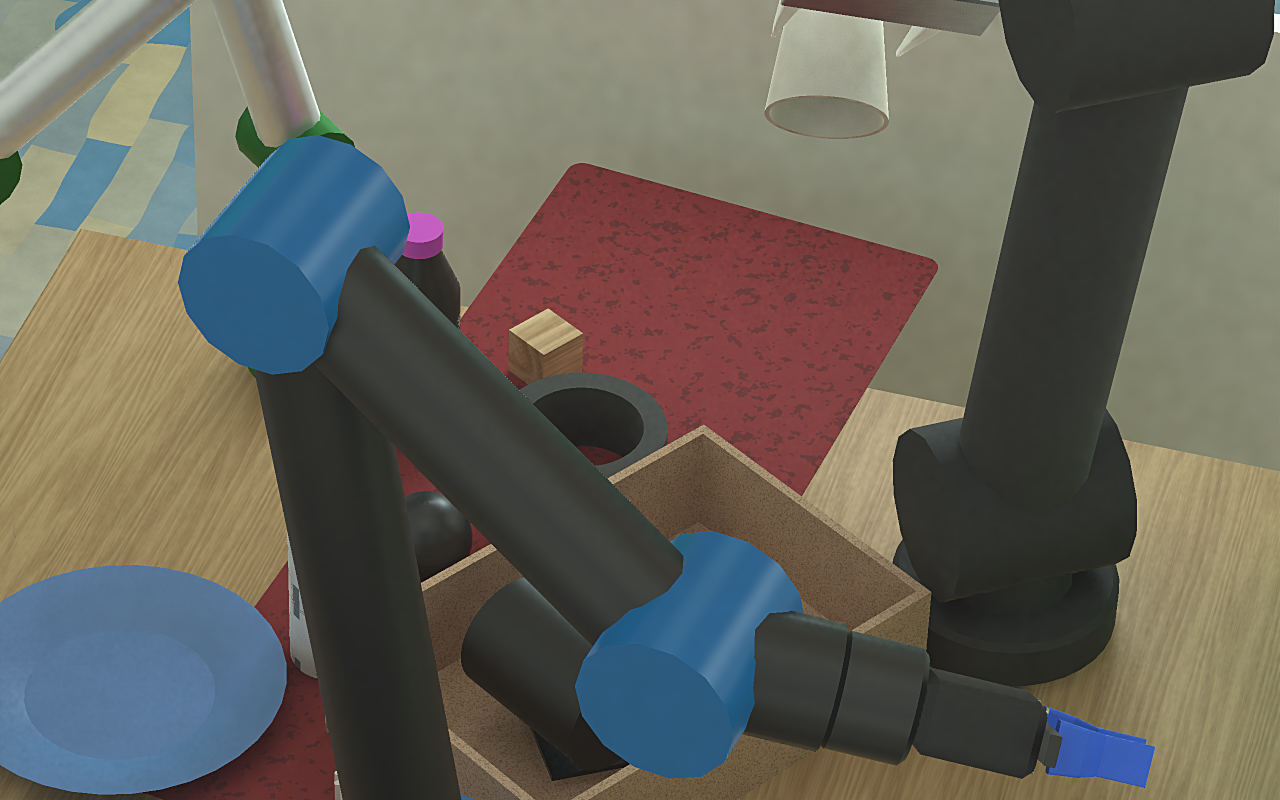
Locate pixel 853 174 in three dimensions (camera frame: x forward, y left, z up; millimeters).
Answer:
(3389, -147, 155)

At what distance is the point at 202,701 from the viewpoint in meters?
2.93

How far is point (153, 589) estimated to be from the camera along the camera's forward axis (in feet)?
9.82

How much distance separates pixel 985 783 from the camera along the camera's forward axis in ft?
9.53

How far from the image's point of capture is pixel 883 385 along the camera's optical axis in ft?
11.48

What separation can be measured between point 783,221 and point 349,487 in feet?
2.87

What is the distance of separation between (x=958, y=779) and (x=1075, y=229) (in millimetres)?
374

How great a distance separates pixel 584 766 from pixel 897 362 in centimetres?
70.3

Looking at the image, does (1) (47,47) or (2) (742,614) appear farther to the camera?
(1) (47,47)

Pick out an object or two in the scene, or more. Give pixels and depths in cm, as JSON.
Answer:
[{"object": "block", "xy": [544, 347], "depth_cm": 314.9}]

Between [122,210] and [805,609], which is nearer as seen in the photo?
[805,609]

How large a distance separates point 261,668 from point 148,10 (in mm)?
399

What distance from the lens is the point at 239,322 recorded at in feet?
7.94

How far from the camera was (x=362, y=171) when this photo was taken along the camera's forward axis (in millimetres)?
2437

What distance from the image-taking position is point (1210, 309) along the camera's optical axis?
337.6 centimetres

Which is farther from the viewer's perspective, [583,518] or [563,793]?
[563,793]

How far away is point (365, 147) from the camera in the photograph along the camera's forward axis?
11.465 feet

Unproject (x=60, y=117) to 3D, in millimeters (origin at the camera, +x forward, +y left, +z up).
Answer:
(4612, 542, 264)
